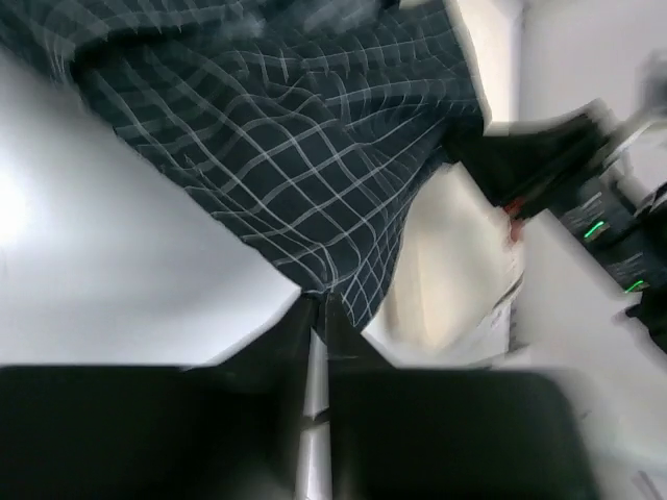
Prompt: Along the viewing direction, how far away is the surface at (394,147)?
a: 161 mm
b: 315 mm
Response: b

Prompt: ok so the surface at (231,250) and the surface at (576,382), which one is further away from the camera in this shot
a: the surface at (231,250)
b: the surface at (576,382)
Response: b

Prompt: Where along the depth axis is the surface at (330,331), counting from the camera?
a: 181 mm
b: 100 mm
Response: b

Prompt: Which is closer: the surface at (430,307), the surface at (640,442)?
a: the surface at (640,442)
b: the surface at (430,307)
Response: b

